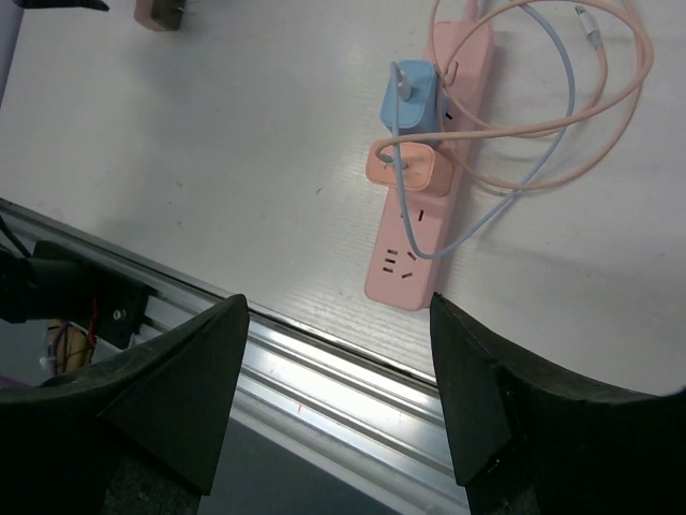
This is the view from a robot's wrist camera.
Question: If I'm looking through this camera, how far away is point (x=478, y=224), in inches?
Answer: about 11.5 inches

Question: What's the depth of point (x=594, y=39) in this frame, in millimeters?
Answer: about 273 millimeters

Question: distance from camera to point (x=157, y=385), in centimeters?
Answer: about 8.3 centimeters

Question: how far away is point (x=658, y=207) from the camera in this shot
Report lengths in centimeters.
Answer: about 25.2 centimeters

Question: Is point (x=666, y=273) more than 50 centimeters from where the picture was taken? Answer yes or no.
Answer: no

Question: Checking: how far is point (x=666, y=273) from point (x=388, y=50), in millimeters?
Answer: about 253 millimeters

